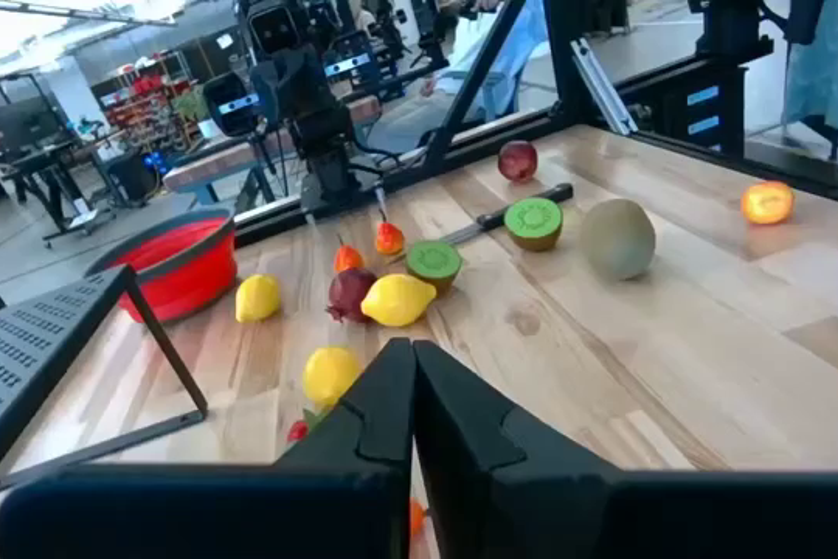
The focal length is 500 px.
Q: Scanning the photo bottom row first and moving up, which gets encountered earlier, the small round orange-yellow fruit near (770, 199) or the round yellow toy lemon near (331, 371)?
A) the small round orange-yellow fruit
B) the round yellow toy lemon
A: B
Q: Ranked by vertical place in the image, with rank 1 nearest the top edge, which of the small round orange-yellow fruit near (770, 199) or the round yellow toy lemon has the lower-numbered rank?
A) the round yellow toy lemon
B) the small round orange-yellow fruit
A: B
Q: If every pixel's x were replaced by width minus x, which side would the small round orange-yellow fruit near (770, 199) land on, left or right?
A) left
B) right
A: A
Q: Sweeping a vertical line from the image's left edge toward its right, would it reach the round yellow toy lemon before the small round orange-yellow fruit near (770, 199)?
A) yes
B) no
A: A
